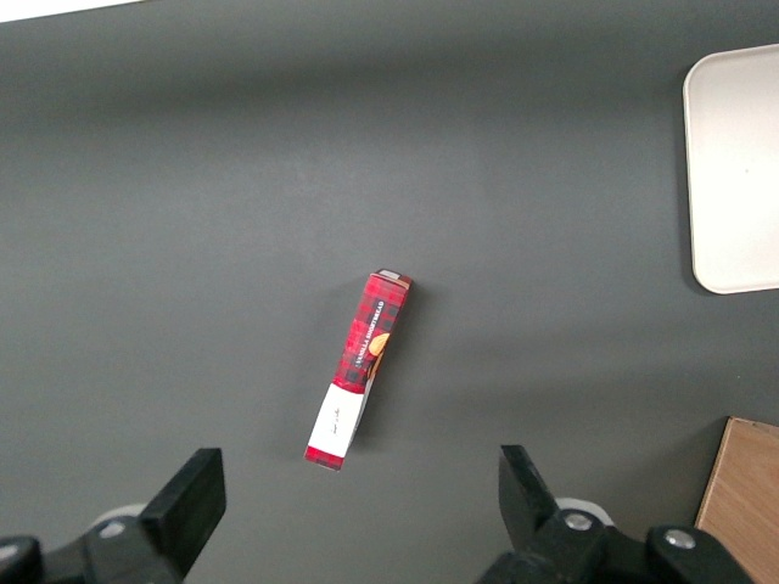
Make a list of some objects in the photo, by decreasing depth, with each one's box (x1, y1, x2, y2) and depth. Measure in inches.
1. white tray: [684, 45, 779, 293], 20.4 in
2. red plaid box: [304, 270, 411, 471], 18.9 in

